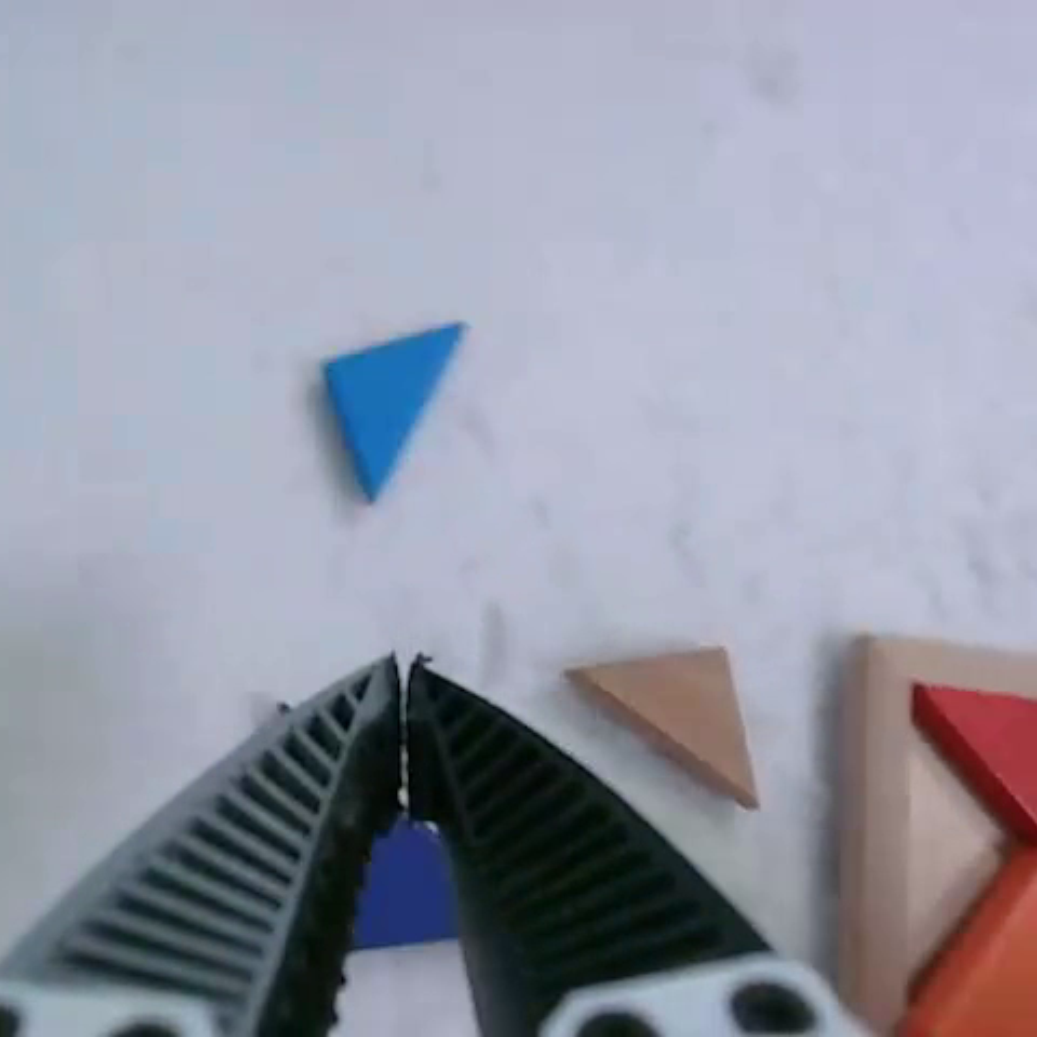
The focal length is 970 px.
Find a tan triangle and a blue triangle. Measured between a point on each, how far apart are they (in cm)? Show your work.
Tan triangle: at (688, 714), depth ≈ 19.5 cm
Blue triangle: at (383, 400), depth ≈ 20.7 cm
Offset across the image ≈ 8.9 cm
Depth offset = 20.7 − 19.5 = 1.2 cm
Total distance = √(offset across the image² + depth offset²) = √(8.9² + 1.2²) = 9.0 cm
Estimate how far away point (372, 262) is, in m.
0.23
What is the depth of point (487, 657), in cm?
20.1
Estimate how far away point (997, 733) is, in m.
0.20
